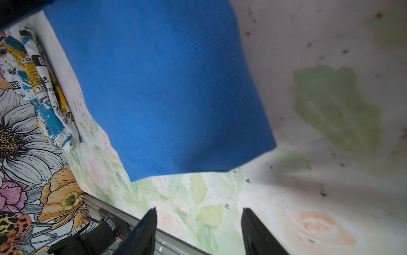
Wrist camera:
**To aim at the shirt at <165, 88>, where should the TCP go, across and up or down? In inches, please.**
You'd go 0.8 inches left and 2.8 inches up.

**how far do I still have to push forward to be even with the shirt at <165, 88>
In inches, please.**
Close to 1.3 inches.

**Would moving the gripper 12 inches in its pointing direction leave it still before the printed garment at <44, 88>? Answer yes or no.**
no

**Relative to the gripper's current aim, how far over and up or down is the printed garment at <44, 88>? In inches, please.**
Approximately 12.6 inches left and 1.4 inches up.

